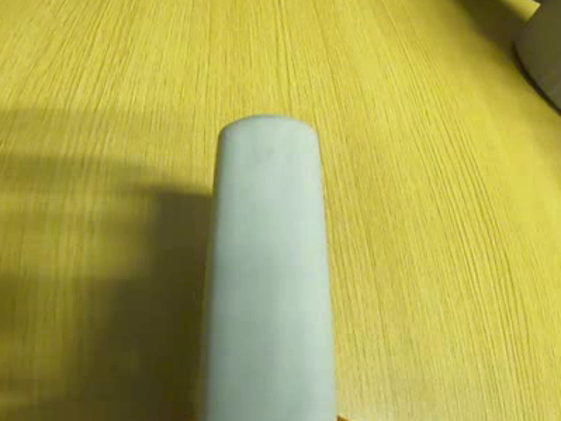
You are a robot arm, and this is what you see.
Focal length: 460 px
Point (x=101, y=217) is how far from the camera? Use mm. Around 175mm
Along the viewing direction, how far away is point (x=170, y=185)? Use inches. Around 7.5in
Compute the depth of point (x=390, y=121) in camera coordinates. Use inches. Around 9.9in
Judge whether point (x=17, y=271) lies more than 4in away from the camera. Yes
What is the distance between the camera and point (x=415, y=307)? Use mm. Around 196mm
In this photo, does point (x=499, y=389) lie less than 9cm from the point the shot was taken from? No
